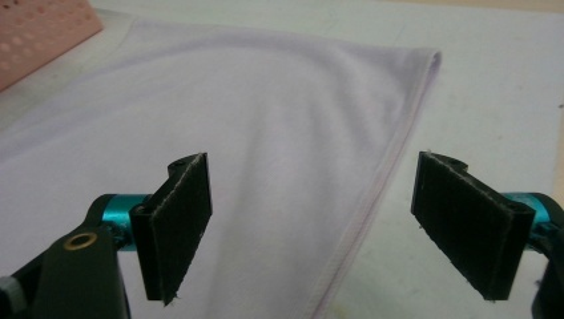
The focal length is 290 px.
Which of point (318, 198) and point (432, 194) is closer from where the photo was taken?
point (432, 194)

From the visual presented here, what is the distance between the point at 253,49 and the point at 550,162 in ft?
0.86

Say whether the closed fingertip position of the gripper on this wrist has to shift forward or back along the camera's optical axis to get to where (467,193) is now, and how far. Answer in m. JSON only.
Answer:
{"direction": "back", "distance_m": 0.036}

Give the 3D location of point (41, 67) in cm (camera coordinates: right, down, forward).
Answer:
(-32.0, -12.3, 38.4)

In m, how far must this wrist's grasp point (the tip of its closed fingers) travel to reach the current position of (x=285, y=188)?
0.08

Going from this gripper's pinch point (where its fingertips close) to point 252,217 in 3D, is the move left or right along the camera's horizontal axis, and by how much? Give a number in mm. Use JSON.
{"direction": "left", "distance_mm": 27}

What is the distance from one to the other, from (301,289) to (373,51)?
0.22 m

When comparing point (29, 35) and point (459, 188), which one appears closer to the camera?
point (459, 188)

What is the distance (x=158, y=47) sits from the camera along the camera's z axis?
0.35 metres

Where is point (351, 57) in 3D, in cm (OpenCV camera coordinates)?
(6.4, -9.3, 26.5)

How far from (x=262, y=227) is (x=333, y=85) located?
0.14m

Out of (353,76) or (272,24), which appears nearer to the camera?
(353,76)

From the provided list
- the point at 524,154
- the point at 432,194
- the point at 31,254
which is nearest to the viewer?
the point at 432,194

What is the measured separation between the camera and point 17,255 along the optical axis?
0.19m

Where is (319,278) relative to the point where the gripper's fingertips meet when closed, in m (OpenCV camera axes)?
(0.011, 0.055, 0.036)

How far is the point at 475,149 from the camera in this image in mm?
180

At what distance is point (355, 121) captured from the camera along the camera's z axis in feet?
0.70

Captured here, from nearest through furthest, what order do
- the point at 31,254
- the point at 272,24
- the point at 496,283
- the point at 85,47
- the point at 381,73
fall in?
the point at 496,283
the point at 31,254
the point at 381,73
the point at 272,24
the point at 85,47

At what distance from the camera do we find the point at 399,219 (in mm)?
160

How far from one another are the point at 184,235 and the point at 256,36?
0.29 meters

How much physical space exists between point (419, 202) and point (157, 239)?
3.24 inches

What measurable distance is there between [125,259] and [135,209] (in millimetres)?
131

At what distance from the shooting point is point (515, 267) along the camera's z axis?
0.217 ft

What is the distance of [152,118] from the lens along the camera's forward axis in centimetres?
26.3

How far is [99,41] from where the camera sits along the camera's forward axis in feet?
1.32

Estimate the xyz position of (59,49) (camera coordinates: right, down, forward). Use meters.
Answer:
(-0.307, -0.151, 0.396)

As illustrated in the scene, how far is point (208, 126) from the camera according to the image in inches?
9.48
